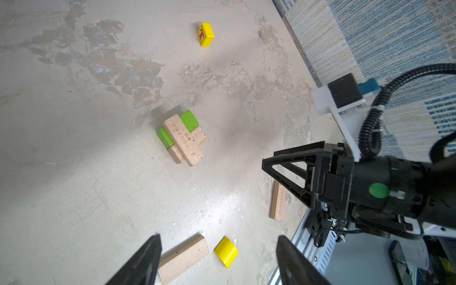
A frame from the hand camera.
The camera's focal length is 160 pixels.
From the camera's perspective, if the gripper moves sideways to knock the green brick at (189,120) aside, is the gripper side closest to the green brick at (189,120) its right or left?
Left.
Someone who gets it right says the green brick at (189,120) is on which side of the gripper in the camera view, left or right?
Left.
